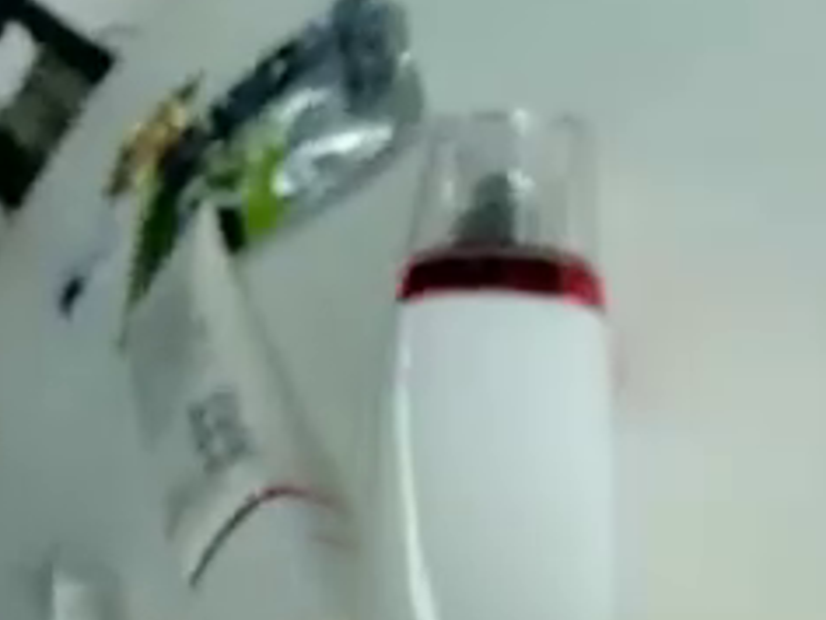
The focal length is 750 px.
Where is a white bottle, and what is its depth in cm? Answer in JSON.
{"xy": [491, 614], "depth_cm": 9.4}
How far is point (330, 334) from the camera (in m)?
0.205
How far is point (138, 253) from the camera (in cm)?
30.5
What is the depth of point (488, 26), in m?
0.230
